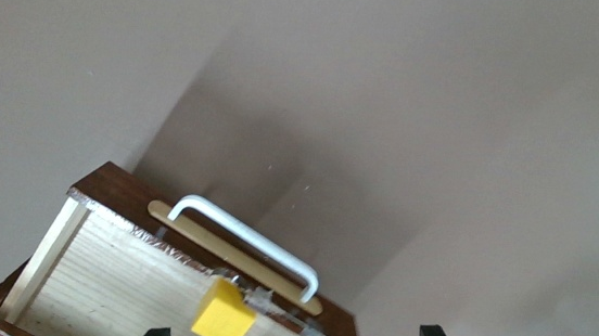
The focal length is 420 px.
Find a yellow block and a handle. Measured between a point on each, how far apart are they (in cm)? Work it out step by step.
Yellow block: at (224, 320), depth ≈ 41.9 cm
Handle: at (196, 203), depth ≈ 39.6 cm
Offset in the image plane ≈ 12.0 cm
Depth offset = 41.9 - 39.6 = 2.3 cm
Total distance = sqrt(offset in the image plane^2 + depth offset^2) = sqrt(12.0^2 + 2.3^2) = 12.2 cm
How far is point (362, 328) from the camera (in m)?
0.64
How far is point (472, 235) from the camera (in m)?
0.58
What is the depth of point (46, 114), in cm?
50.3
